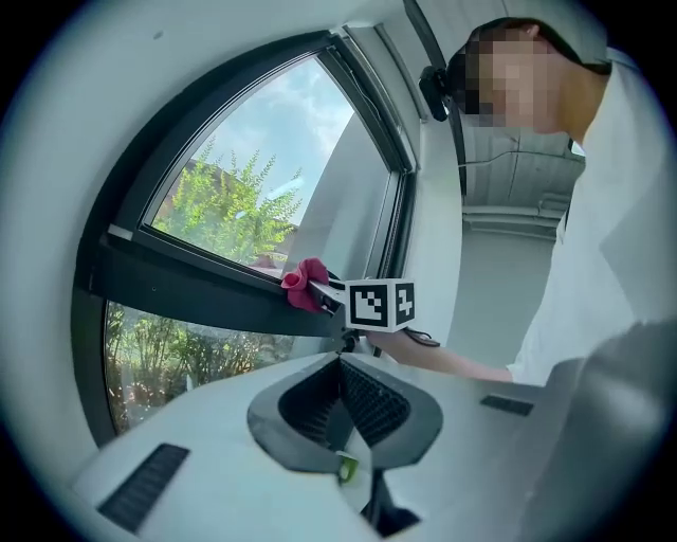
| point-to-point distance the frame bar located at (189, 287)–pixel (470, 223) (cm) | 259.0 |
| point-to-point distance the cloth located at (304, 285)–pixel (299, 288) (cm) | 1.0 |
| point-to-point distance pixel (339, 310)–pixel (390, 377) (cm) | 15.5 |
| point-to-point distance pixel (245, 287)–pixel (399, 306) (cm) | 22.1 |
| extra depth of pixel (299, 288) over the frame bar located at (189, 287) (cm) | 11.7 |
| distance from camera to the cloth located at (304, 285) (cm) | 28.5 |
| pixel (470, 223) z-depth (cm) | 170.2 |
| estimated depth of pixel (419, 185) (cm) | 71.5 |
